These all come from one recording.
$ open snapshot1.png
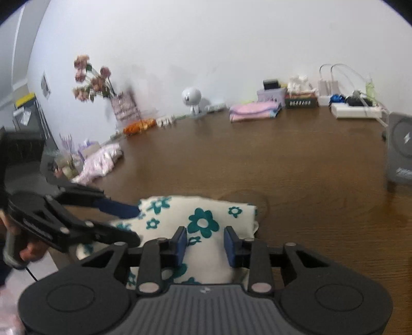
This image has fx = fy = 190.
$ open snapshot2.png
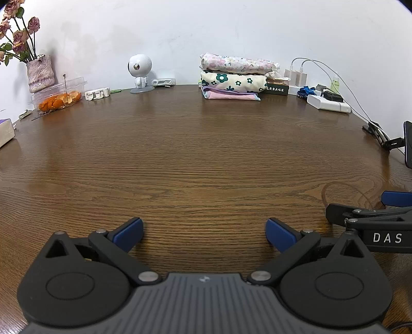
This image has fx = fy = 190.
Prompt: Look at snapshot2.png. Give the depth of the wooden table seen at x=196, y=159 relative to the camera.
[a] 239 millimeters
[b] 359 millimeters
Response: [a]

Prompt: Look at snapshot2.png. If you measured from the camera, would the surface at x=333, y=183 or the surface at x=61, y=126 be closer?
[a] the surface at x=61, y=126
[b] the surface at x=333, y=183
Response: [b]

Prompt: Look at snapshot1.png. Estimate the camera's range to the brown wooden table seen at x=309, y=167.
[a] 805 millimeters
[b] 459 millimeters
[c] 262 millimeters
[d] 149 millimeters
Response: [c]

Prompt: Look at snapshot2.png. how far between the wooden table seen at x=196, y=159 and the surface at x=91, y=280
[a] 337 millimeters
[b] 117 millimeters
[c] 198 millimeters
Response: [c]

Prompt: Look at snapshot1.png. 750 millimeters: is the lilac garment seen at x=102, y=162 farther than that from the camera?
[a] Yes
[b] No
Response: [b]

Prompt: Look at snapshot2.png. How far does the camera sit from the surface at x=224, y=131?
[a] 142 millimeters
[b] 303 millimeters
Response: [b]

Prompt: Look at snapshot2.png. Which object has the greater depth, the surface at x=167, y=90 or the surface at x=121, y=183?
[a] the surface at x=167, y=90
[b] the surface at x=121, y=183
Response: [a]

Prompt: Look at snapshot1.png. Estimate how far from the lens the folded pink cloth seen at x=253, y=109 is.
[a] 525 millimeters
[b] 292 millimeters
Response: [a]

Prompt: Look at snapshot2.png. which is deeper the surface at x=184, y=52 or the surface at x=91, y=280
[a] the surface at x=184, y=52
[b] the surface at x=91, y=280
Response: [a]

